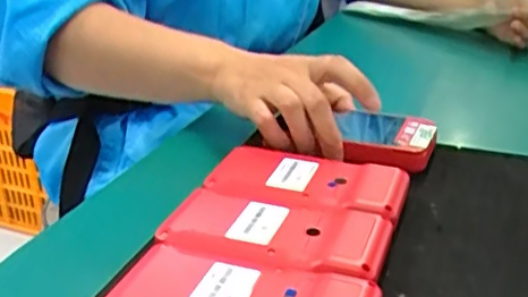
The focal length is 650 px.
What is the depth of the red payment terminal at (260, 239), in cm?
35.7
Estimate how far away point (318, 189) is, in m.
0.396
